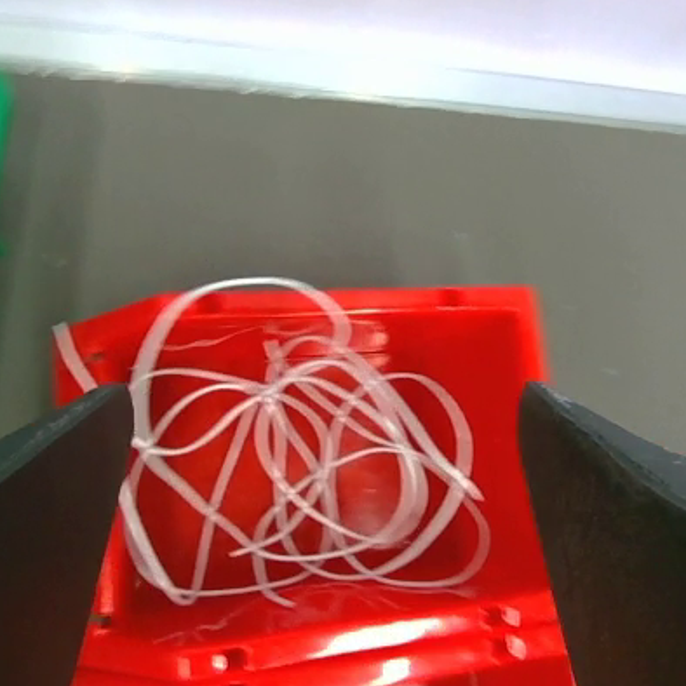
Q1. If the red divided bin near [223, 655] were dragged vertically to the bottom of the photo, would the bottom-right quarter contain it?
A1. no

Q2. Could the gripper sweep through the whole right half of the photo and hit the part of the red divided bin near [223, 655]?
A2. no

